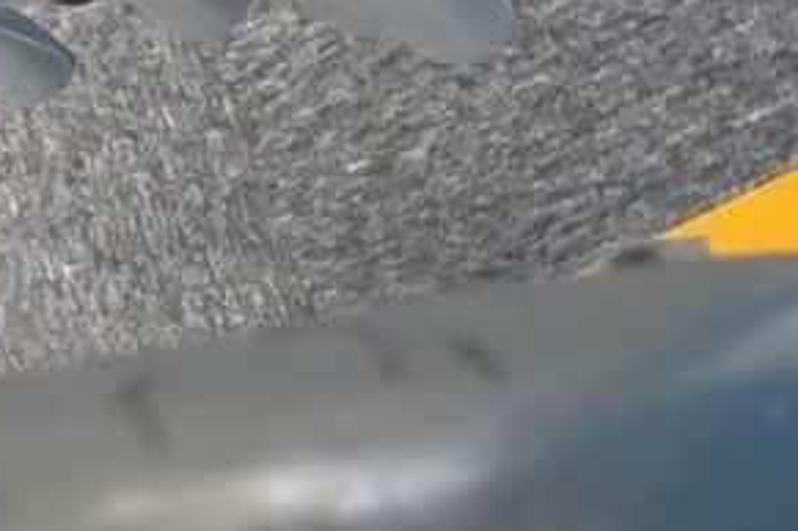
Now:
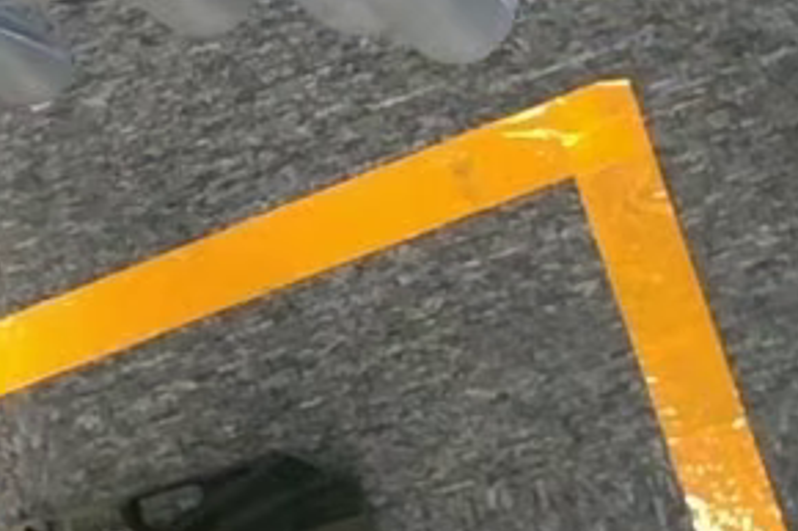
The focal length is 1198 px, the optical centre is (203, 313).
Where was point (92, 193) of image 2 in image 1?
[419, 252]
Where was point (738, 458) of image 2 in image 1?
out of view
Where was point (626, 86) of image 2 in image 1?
out of view
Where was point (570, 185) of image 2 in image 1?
out of view
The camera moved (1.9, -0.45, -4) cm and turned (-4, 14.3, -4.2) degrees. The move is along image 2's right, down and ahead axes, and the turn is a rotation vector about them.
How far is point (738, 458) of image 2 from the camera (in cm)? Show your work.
In image 1: out of view, so can't triangulate
Depth by eye ~ 52.5 cm
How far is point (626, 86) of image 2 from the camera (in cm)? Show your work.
In image 1: out of view, so can't triangulate
Depth by eye ~ 52.4 cm
